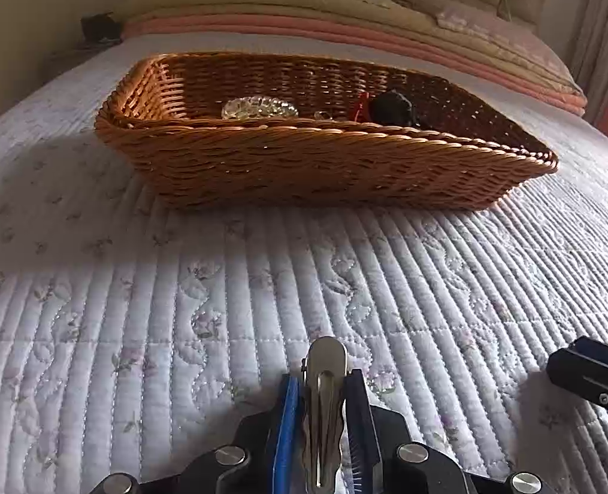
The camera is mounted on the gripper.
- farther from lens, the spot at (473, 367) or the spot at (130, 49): the spot at (130, 49)
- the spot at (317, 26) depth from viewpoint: 96.3 cm
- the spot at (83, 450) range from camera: 9.3 cm
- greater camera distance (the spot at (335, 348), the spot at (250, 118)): the spot at (250, 118)
